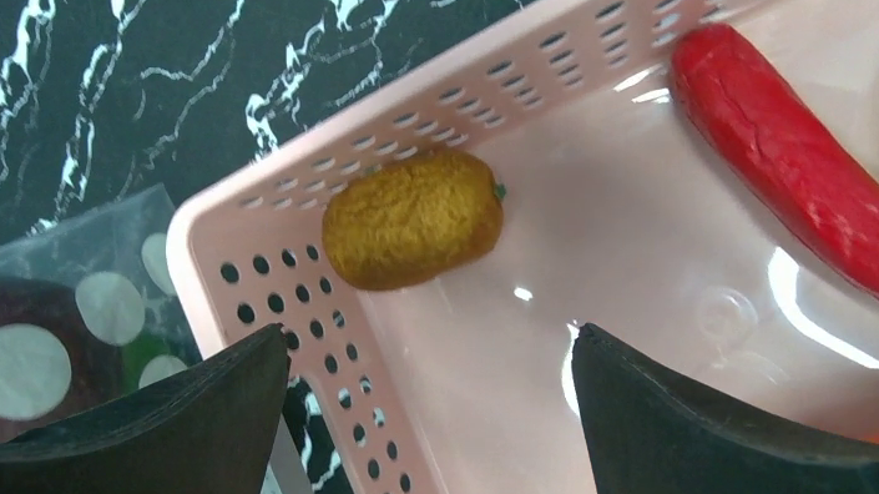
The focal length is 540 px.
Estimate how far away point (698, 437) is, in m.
0.077
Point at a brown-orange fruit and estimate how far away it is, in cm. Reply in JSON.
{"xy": [412, 217], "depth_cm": 17.3}
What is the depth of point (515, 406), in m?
0.223
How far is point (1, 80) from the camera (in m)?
0.305
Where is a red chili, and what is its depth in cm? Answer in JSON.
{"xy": [823, 226], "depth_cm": 14.7}
